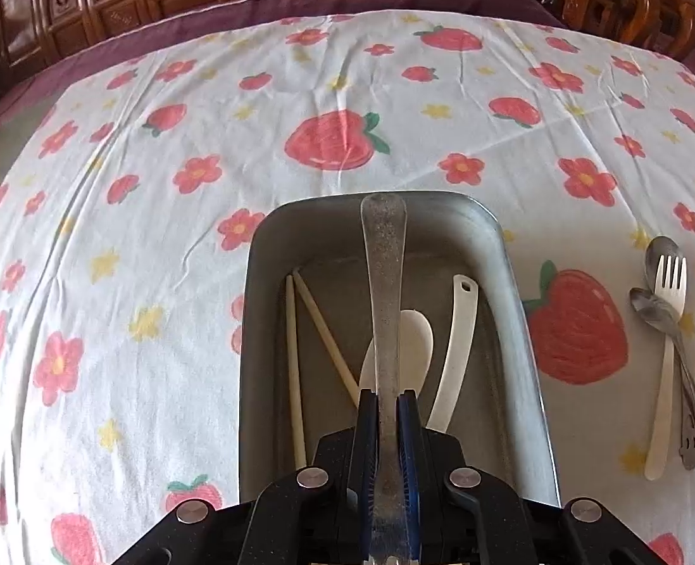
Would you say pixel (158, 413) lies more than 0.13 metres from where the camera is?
yep
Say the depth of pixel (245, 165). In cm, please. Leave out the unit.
29.5
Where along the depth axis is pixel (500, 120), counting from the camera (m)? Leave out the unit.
0.308
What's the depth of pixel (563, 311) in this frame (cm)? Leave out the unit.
21.1
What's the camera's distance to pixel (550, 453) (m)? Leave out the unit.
0.121
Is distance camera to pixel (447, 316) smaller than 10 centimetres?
nope
